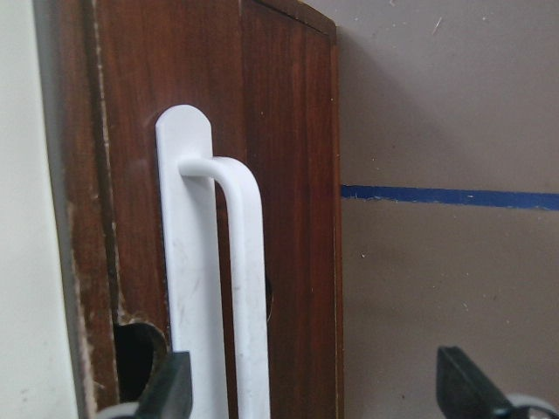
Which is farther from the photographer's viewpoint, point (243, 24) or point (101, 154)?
point (243, 24)

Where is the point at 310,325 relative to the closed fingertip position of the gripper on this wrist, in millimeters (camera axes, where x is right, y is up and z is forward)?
(8, -20, 116)

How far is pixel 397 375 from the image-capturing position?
11.79 inches

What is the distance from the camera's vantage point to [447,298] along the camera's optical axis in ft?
0.89

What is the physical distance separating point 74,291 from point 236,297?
0.06m

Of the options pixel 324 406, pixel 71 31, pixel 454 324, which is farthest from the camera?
pixel 324 406

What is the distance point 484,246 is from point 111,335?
0.722 feet

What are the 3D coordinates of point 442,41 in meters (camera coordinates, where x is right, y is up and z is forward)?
(0.102, 0.107, 0.255)

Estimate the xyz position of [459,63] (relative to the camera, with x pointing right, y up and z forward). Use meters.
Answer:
(0.111, 0.092, 0.251)

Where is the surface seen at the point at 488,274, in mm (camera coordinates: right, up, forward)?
(132, -40, 256)

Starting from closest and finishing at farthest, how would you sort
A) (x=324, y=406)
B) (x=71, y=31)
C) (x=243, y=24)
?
(x=71, y=31)
(x=243, y=24)
(x=324, y=406)

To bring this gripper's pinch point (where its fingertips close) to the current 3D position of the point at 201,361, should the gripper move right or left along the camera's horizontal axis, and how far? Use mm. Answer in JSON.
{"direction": "left", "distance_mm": 47}

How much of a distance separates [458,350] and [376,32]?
0.22 meters

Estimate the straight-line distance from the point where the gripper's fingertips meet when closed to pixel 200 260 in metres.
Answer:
0.06

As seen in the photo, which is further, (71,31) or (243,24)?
(243,24)

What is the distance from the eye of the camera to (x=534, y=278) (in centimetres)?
24.3

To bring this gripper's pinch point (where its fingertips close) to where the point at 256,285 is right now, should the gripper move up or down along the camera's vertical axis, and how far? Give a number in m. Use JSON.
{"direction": "up", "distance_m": 0.029}

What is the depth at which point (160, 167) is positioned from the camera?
0.16 metres

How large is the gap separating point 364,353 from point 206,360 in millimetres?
170

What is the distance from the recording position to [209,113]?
0.18m

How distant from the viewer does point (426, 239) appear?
275mm

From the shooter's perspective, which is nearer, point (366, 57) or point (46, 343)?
point (46, 343)

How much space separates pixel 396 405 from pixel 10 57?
313 mm

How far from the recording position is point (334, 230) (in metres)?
0.30

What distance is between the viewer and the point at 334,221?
0.983 feet

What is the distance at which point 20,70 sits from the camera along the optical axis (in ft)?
0.41
